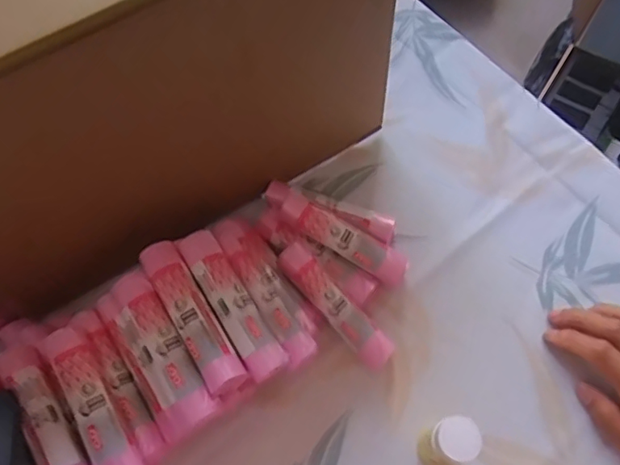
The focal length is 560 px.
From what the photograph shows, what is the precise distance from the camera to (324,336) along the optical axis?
1.560ft

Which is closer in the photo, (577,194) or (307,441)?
(307,441)

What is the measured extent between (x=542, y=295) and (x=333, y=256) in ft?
0.612

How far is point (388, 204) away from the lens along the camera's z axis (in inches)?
20.85

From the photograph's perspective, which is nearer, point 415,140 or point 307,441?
point 307,441

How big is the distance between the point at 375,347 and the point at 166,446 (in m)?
0.178

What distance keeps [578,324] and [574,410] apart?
0.229 feet

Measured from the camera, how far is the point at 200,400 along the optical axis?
38.9 centimetres

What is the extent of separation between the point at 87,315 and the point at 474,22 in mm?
1084

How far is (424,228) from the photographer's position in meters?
0.525

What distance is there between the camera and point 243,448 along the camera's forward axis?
0.456m

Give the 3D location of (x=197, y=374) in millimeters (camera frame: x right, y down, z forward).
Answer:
(-78, 99, 392)

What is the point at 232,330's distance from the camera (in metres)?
0.409

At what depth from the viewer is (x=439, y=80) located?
0.588m

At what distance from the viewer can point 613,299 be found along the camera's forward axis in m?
0.492

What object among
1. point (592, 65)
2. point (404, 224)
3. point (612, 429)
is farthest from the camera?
point (592, 65)

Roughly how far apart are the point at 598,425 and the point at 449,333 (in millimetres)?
134

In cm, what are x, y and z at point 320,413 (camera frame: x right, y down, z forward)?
(0.9, 15.0, 46.5)

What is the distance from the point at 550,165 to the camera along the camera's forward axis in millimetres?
536

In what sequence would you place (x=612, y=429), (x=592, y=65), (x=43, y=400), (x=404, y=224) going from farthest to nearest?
(x=592, y=65) > (x=404, y=224) > (x=612, y=429) > (x=43, y=400)

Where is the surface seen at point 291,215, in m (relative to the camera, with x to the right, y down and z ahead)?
(-0.017, -0.014, 0.490)

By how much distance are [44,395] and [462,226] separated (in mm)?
374
